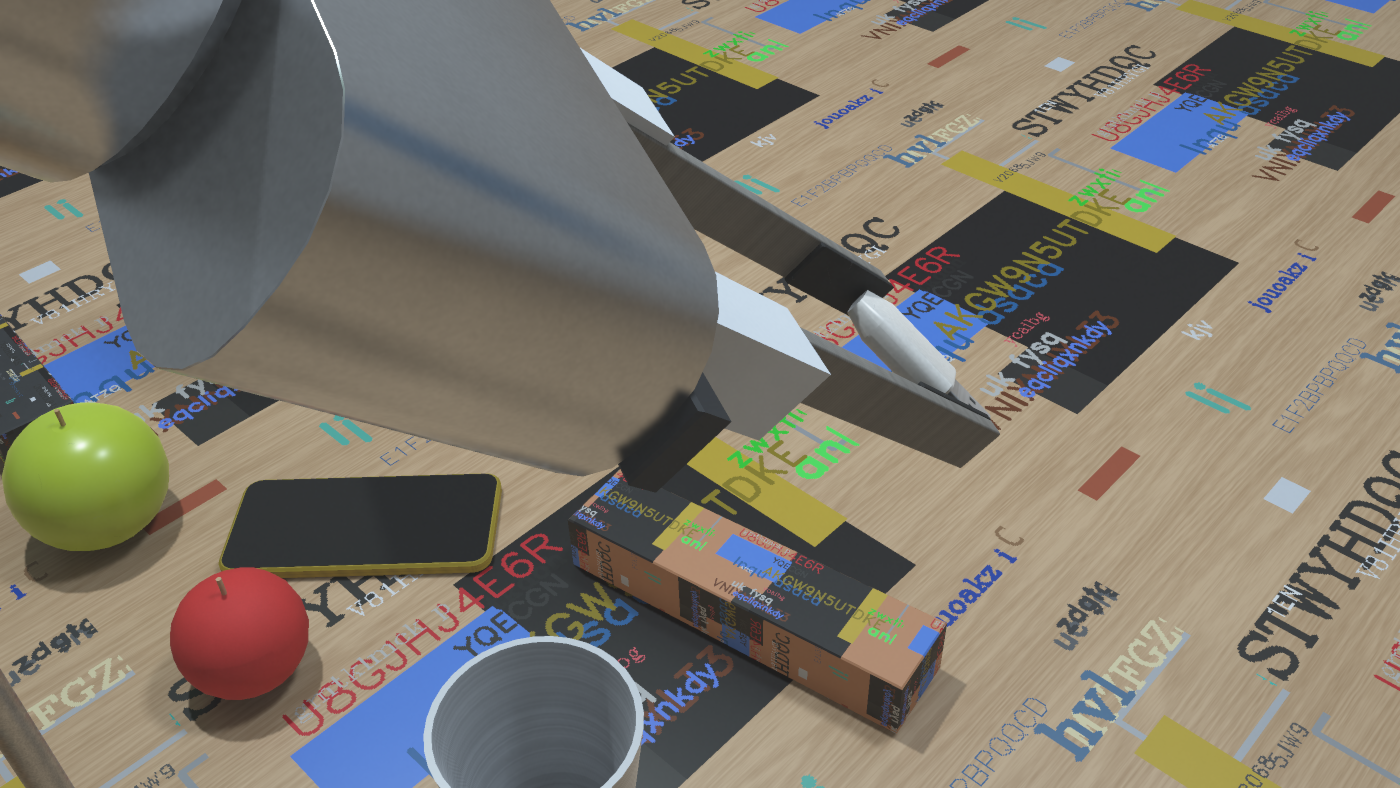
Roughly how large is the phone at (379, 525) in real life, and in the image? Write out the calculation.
Real size ≈ 14.5 cm
Opposite edges: (230, 530), (496, 522)
Size in pixels = sqrt((496 - 230)^2 + (530 - 522)^2) = 266 px
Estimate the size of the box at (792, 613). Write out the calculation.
Real size ≈ 19.6 cm
Opposite edges: (581, 508), (929, 682)
Size in pixels = sqrt((929 - 581)^2 + (682 - 508)^2) = 389 px
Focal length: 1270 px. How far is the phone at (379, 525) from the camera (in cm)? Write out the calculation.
Depth = focal length * real size / size in pixels = 1270 * 14.5 / 266 = 69.2 cm
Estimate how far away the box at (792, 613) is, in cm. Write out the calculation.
Depth = focal length * real size / size in pixels = 1270 * 19.6 / 389 = 64.0 cm
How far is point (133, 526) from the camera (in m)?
0.675
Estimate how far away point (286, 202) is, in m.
0.107
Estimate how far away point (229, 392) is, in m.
0.795
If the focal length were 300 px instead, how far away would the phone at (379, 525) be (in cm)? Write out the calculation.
Depth = focal length * real size / size in pixels = 300 * 14.5 / 266 = 16.4 cm
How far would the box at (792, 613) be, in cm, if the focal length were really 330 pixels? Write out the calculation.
Depth = focal length * real size / size in pixels = 330 * 19.6 / 389 = 16.6 cm
